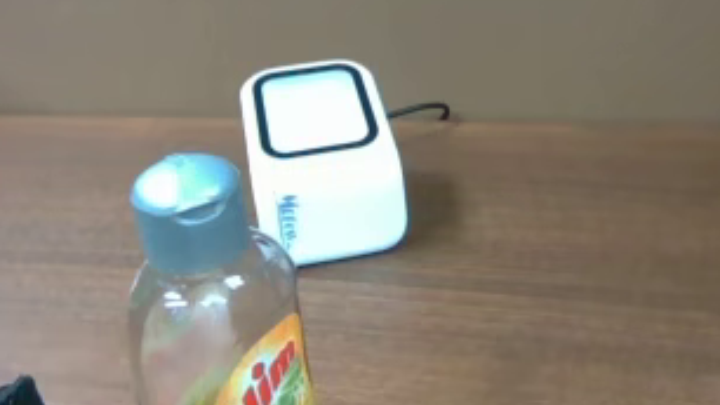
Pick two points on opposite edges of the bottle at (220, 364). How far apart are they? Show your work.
Actual span: about 5.4 cm
Opposite edges: (134, 380), (305, 350)
Apparent span = sqrt((305 - 134)^2 + (380 - 350)^2) = 174 px
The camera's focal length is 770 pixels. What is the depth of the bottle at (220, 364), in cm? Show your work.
Depth = focal length * actual span / apparent span = 770 * 5.4 / 174 = 23.9 cm
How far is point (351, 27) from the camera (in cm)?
62.8
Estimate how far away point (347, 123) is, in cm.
48.3
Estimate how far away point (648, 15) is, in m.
0.576
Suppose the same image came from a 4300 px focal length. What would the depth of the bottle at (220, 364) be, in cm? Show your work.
Depth = focal length * actual span / apparent span = 4300 * 5.4 / 174 = 133.4 cm
